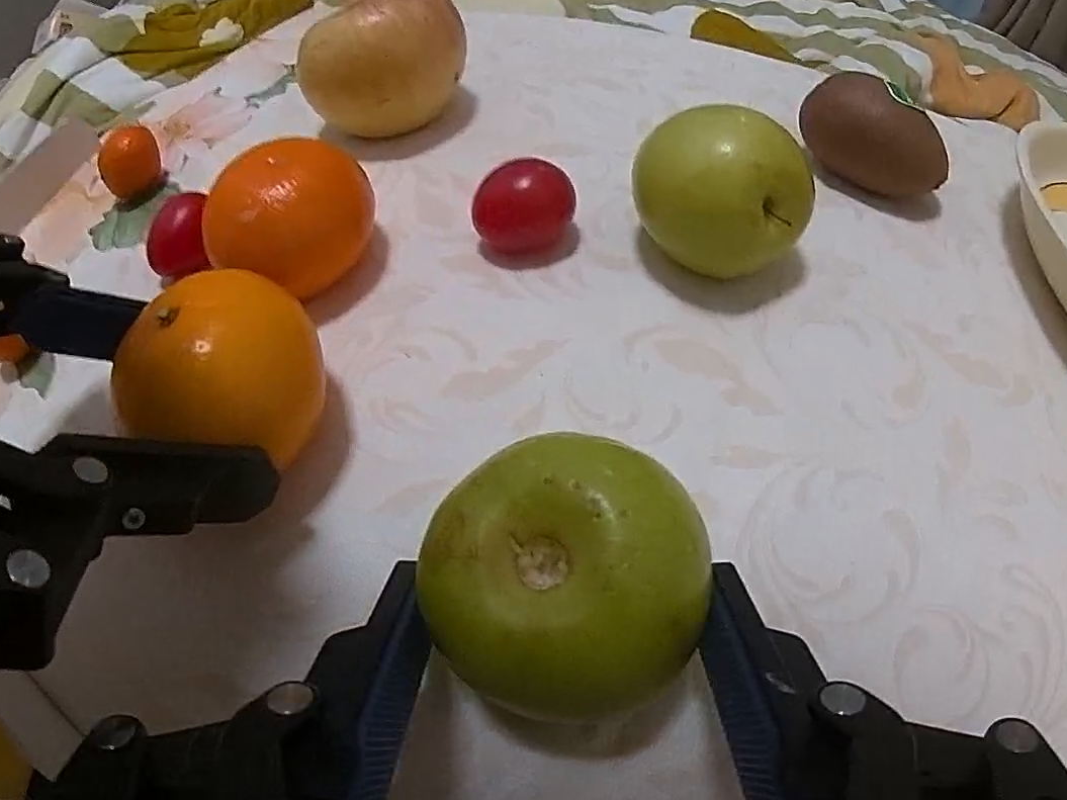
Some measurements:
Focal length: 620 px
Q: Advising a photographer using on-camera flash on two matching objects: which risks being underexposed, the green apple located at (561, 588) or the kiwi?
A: the kiwi
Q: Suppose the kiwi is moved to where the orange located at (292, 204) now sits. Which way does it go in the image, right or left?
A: left
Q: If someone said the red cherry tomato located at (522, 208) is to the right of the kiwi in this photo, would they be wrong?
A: yes
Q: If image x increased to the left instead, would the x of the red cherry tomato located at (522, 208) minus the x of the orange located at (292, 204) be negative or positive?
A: negative
